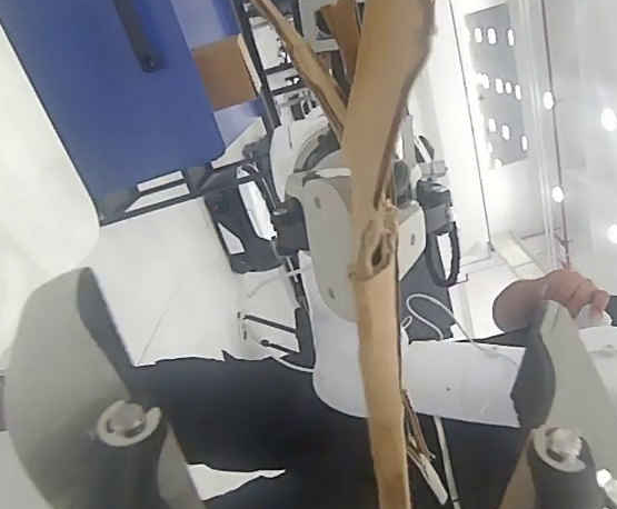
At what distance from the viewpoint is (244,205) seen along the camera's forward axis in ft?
11.62

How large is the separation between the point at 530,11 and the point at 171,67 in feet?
23.43

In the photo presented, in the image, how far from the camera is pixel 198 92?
2.509ft

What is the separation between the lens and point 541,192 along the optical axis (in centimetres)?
699.0

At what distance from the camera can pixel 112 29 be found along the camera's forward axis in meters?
0.73

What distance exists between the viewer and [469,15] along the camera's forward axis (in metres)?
6.64

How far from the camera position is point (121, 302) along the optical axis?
208.6 centimetres

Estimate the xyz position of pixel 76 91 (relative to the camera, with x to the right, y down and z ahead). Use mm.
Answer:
(-310, -216, 752)

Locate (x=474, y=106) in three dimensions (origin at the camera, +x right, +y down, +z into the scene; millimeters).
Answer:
(2103, -1883, 6785)

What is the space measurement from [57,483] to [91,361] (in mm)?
23

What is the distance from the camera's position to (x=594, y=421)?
3.70 inches

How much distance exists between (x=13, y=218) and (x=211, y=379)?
1.816 feet

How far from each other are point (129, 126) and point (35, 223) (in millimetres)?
269

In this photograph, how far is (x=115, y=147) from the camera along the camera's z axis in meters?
0.78

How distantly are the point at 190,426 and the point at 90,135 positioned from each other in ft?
1.70

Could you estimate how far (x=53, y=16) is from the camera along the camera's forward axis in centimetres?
72.0

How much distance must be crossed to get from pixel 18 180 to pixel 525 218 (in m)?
7.30

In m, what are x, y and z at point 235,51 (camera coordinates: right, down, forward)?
(-0.104, -0.290, 0.802)
